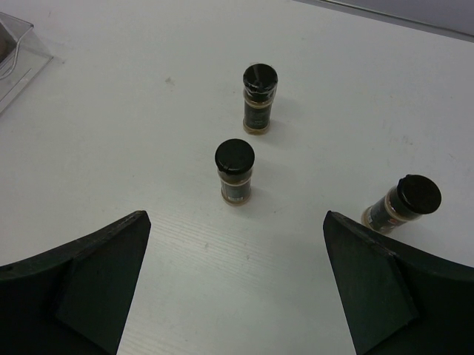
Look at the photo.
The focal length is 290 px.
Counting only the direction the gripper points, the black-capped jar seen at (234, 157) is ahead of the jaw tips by 12.6 centimetres.
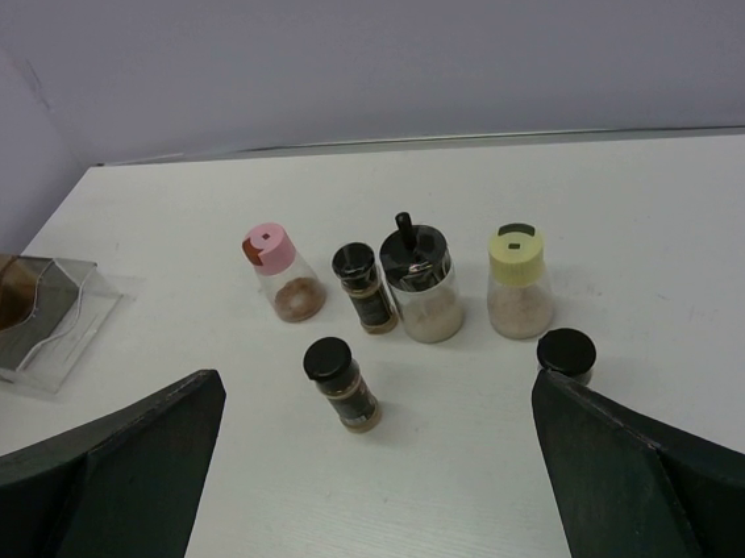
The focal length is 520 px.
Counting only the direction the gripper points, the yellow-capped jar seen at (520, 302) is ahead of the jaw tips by 22.7 centimetres.
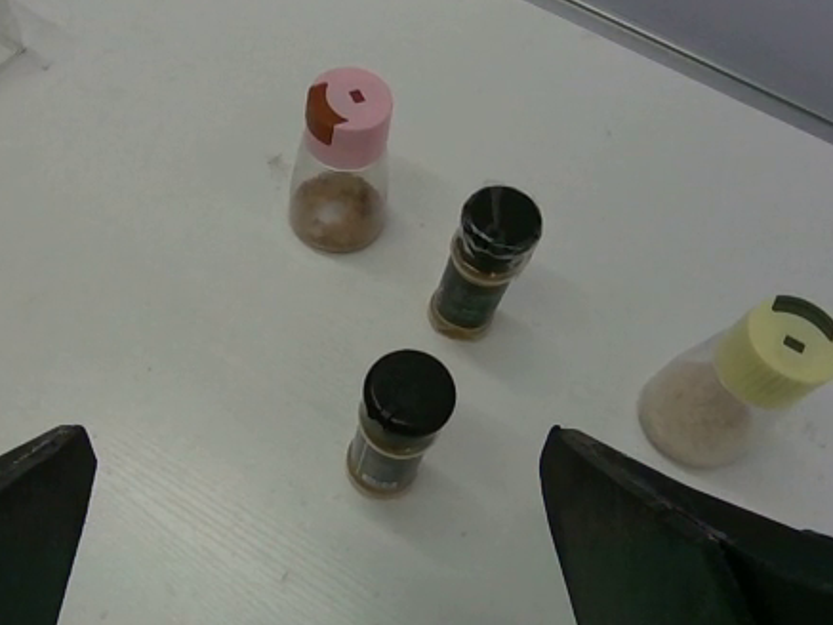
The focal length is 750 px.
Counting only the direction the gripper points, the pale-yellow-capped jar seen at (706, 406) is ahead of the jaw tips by 14.5 centimetres.
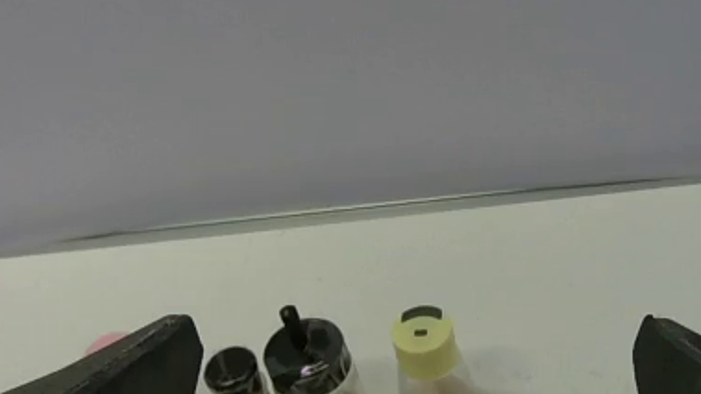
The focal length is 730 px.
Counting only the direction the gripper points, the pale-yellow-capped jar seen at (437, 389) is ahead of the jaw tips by 18.6 centimetres.
